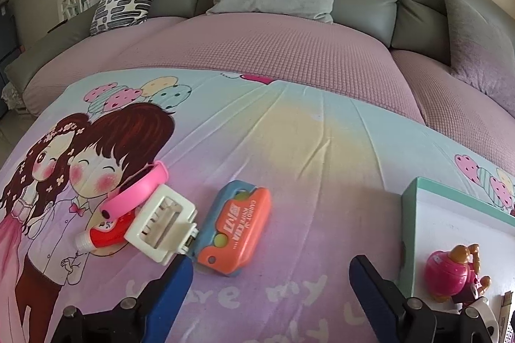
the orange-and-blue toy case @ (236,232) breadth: 0.041 meters
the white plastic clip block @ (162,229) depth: 0.148 meters
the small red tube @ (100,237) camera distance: 0.143 meters
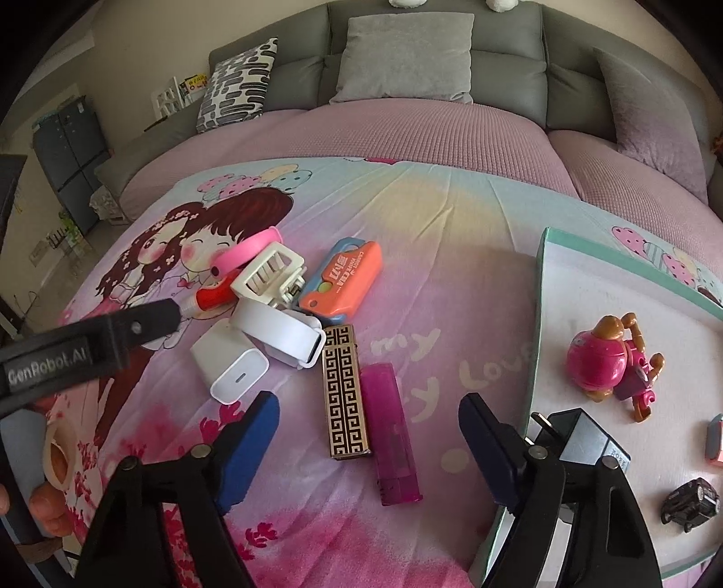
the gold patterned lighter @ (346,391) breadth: 0.020 meters
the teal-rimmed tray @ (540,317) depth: 0.133 meters
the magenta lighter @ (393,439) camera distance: 0.132 meters
